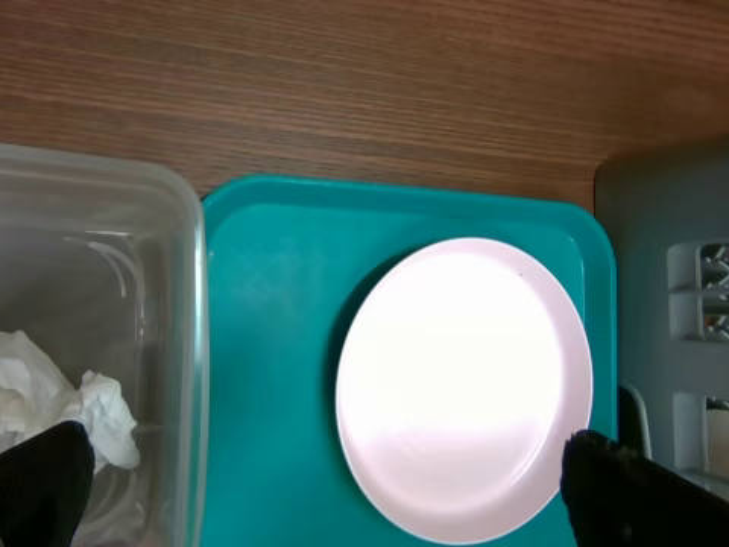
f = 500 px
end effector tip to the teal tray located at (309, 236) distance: 21.0 cm.
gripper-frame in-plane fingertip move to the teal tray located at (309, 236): Left: 1.2 cm, then down: 3.8 cm.
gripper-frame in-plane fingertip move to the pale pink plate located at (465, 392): Right: 9.0 cm, then down: 14.0 cm.
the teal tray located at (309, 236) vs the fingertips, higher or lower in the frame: Higher.
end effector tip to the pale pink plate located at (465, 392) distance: 25.0 cm.
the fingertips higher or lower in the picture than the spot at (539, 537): Higher.
